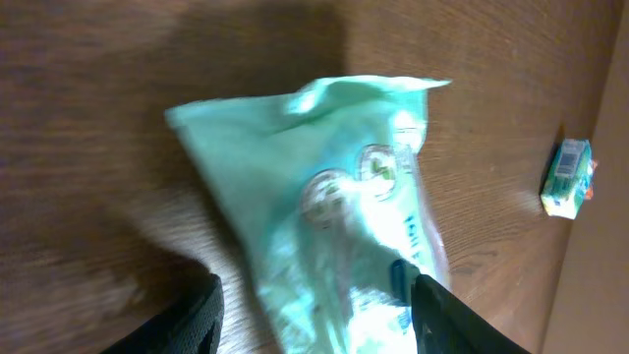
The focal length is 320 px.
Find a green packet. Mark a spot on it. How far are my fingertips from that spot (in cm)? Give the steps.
Where the fingertips would meet: pixel (310, 293), depth ≈ 9.5 cm
Green packet: pixel (566, 191), depth ≈ 33.5 cm
Ahead = object depth - fingertip depth = 33.5 - 9.5 = 24.0 cm
Right of the fingertips ≈ 27.0 cm
Down from the fingertips ≈ -1.9 cm
Straight-line distance = sqrt(ahead^2 + right^2 + down^2) = sqrt(24.0^2 + 27.0^2 + (-1.9)^2) = 36.2 cm
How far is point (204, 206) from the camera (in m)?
0.093
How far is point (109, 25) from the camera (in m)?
0.071
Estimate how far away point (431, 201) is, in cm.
18.4
